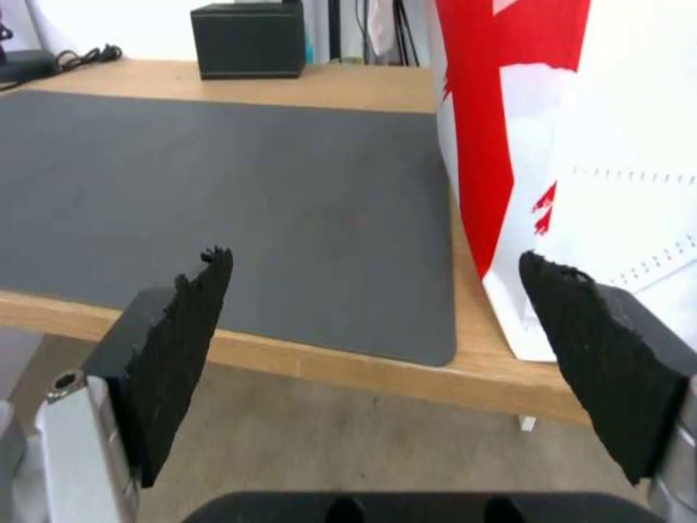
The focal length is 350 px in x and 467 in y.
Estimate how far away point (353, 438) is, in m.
1.042
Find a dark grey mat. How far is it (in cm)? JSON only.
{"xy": [218, 181], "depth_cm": 41.4}
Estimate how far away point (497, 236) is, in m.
0.226
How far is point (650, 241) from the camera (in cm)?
20.1
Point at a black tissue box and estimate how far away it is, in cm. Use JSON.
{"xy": [248, 40], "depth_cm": 68.6}
